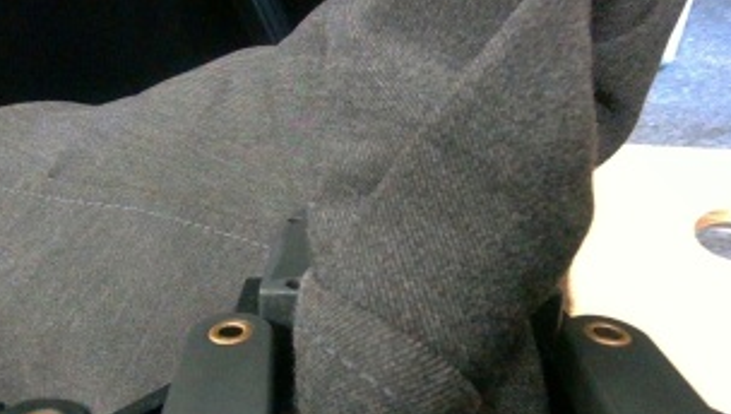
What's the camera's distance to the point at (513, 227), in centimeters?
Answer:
~6.3 centimeters
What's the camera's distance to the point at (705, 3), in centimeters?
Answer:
~162.1 centimeters
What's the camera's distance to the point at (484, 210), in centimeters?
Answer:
~6.3 centimeters
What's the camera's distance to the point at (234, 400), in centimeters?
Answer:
~5.9 centimeters
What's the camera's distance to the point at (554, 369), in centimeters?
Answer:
~7.4 centimeters
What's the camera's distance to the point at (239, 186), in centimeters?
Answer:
~12.9 centimeters
